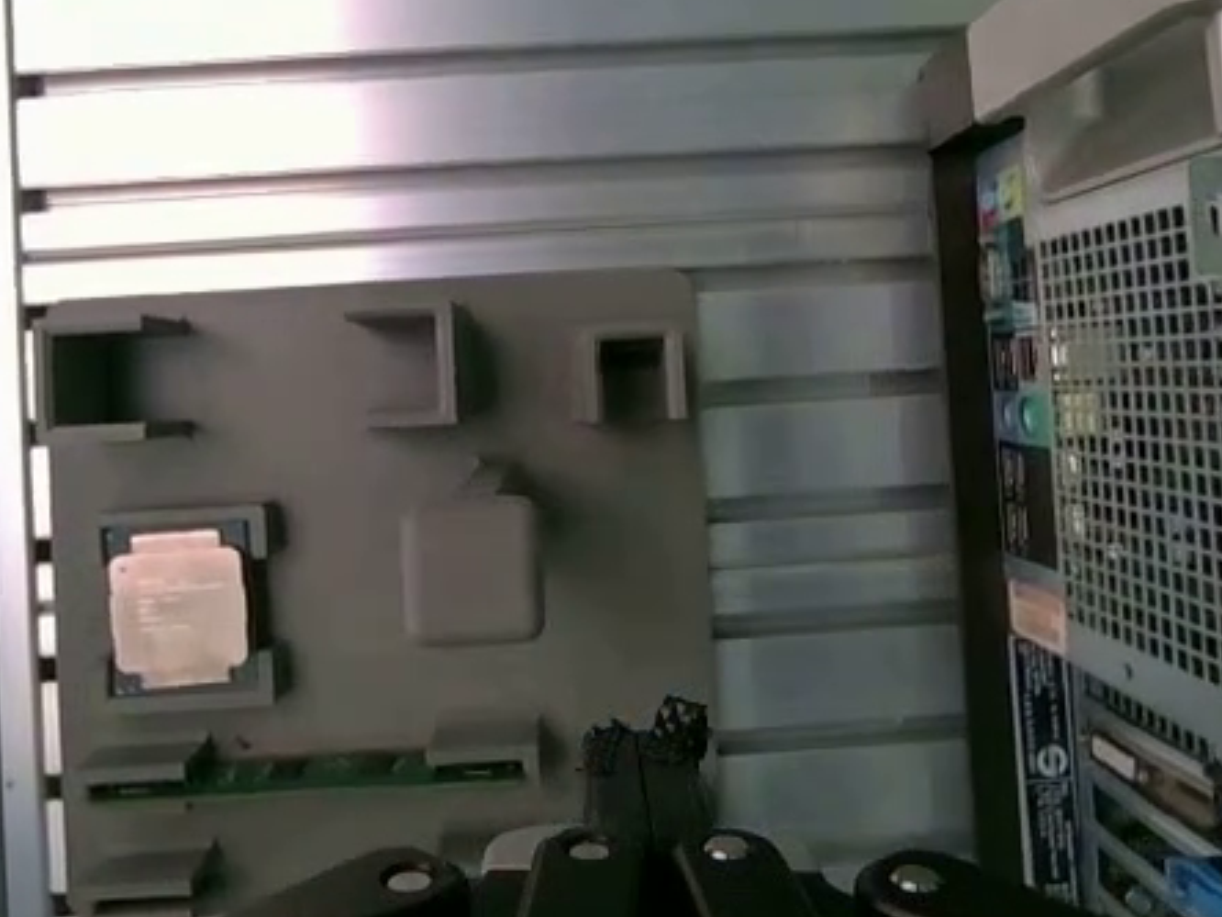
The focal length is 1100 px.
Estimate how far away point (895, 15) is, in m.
0.380
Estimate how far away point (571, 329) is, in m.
0.371
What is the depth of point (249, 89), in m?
0.376
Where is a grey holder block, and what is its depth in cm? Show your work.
Pixel: (626, 364)
Endpoints: (573, 375), (686, 375)
Apparent size = 686 - 573 = 113 px
Physical size ~ 3.4 cm
Depth = focal length * physical size / apparent size = 1100 * 3.4 / 113 = 33.1 cm
